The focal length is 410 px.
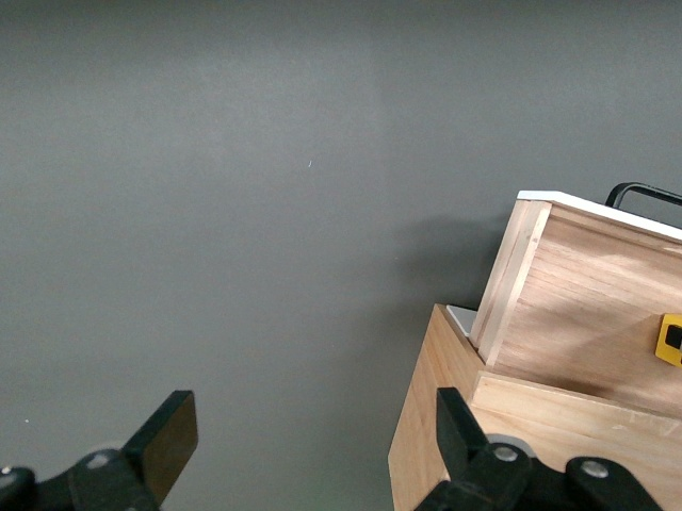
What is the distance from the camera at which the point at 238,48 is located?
505 millimetres

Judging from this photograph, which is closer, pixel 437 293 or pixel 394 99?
pixel 394 99

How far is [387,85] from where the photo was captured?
0.511 metres

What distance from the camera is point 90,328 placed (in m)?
0.593

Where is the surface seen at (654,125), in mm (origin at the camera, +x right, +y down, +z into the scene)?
(391, -170, 516)

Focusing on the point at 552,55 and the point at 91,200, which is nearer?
the point at 552,55

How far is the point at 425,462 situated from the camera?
1.480ft

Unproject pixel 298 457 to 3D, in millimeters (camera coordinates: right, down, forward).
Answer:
(-70, 305, 636)

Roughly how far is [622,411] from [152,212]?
22.82 inches

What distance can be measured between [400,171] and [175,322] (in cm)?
37.8

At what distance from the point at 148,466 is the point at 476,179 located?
505 mm

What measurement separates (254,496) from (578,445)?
1.634 feet

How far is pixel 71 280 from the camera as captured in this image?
577mm

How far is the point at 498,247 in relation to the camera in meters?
0.555

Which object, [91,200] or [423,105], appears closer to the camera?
[423,105]

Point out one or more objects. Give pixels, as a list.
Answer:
- block [671, 344]
- box [432, 427]

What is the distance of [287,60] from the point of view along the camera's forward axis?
0.507 m

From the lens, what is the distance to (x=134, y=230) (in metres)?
0.559
